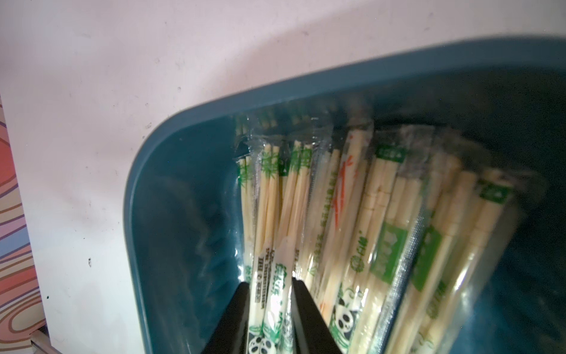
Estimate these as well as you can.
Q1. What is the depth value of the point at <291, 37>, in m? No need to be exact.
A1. 0.11 m.

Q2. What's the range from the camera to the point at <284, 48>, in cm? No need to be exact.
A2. 12 cm.

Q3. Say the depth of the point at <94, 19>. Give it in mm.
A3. 165 mm.

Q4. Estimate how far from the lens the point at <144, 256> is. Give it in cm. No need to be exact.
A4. 10 cm.

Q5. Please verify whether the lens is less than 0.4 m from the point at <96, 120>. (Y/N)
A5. Y.

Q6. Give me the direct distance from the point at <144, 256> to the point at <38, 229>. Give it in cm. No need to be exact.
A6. 30 cm.

